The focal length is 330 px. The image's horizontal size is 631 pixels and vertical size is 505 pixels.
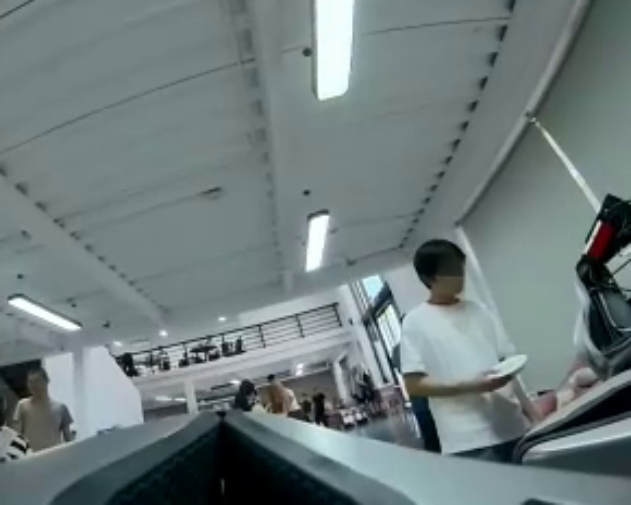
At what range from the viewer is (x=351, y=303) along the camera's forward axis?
5031 millimetres

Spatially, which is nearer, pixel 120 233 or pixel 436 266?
pixel 436 266

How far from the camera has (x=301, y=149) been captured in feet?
8.21

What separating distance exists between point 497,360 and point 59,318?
154.65 inches

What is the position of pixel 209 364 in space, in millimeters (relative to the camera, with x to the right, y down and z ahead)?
(-1516, 1703, 4586)

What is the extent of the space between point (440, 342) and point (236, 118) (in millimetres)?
1734

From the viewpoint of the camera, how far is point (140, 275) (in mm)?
3334

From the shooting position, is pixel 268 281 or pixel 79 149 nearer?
pixel 79 149

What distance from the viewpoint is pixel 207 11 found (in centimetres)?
134.9

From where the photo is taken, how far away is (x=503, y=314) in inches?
143.93

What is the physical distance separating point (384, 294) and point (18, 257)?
4.66m

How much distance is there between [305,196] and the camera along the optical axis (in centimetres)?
311.5

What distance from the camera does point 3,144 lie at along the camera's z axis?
4.467 feet

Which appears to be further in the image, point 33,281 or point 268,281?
point 268,281

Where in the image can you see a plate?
(508, 364)

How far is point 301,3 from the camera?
1.50 metres

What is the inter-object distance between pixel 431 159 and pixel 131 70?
110.79 inches

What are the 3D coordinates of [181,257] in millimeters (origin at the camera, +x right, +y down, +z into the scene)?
(-1415, 61, 3299)
